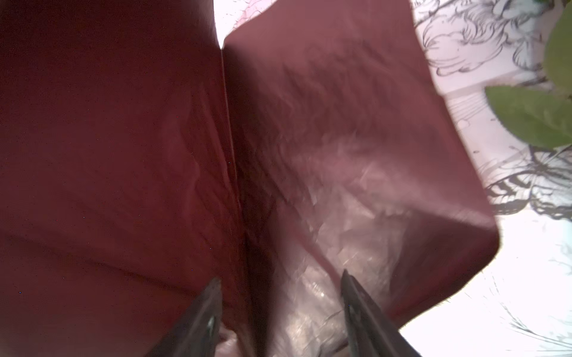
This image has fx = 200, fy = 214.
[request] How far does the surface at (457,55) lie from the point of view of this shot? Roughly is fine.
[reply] 7 in.
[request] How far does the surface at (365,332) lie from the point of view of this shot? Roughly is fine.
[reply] 3 in.
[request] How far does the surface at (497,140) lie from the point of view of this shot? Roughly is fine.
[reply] 6 in.
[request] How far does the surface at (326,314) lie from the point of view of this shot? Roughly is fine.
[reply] 8 in.
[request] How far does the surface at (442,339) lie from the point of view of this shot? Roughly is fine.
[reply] 6 in.
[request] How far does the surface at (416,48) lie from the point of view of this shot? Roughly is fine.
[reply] 7 in.
